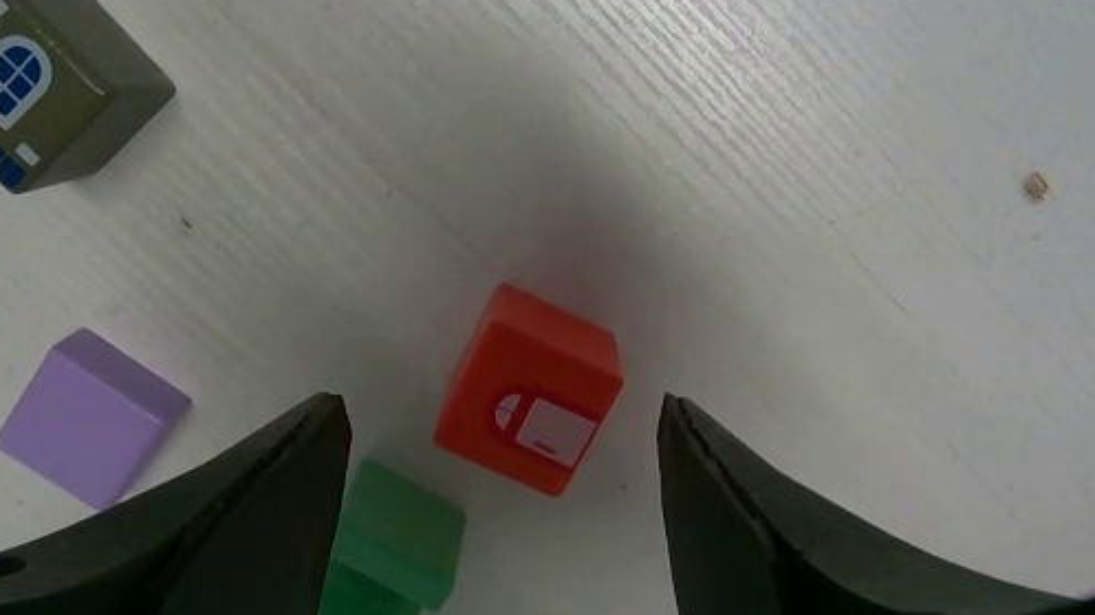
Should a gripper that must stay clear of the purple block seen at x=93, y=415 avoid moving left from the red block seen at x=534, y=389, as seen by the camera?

Yes.

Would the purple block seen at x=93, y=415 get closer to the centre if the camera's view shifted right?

No.

